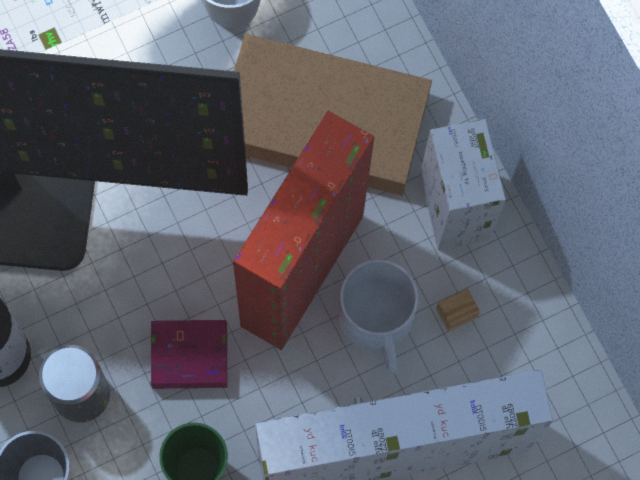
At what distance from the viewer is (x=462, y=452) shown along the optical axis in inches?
76.45

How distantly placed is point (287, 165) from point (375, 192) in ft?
0.359

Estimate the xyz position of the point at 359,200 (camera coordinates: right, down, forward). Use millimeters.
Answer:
(44, -44, 1999)

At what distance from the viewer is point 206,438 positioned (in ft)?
6.531

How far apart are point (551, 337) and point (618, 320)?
13.1cm

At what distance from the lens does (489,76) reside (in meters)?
2.017

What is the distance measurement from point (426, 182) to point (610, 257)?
11.20 inches

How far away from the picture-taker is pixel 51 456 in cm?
202.7

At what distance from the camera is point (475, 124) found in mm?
1977

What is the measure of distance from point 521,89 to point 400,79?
22.9cm

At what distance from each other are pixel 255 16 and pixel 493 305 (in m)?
0.458

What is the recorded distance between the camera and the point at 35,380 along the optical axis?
205.7 cm

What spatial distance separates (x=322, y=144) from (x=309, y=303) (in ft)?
0.990

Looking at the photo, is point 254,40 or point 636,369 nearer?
point 636,369

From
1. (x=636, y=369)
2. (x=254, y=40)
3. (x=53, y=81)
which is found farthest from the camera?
(x=254, y=40)

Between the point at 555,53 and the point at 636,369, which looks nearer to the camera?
the point at 555,53

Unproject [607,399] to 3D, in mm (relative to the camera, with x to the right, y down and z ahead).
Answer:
(332, 184, 2062)

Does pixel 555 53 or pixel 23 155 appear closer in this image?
pixel 555 53

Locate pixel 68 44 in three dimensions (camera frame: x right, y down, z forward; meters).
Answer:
(-0.305, -0.237, 2.169)

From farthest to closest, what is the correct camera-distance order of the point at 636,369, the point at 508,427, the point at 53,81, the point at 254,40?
the point at 254,40 → the point at 636,369 → the point at 508,427 → the point at 53,81

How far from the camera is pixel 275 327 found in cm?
197.1

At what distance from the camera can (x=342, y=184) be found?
1818 mm

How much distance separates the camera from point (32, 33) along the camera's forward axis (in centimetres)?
313.7
